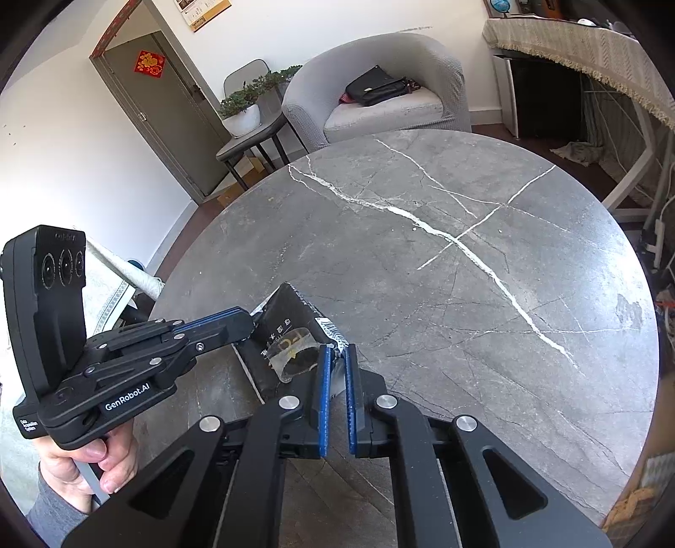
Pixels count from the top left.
(1) Quick one: depth of the point at (147, 145)? Reply in plain English.
Solution: From where the picture was taken, the point at (147, 145) is about 155.7 cm away.
(2) By how much does the camera's distance to the point at (279, 81) exceed its distance to the point at (545, 228)? Reply in plain English.
Solution: How much farther the point at (279, 81) is than the point at (545, 228) from the camera: 90.0 cm.
(3) Which sits further from the lens, the point at (405, 321) or the point at (133, 174)? Reply in plain English.
Solution: Between the point at (133, 174) and the point at (405, 321), the object deeper in the scene is the point at (133, 174).
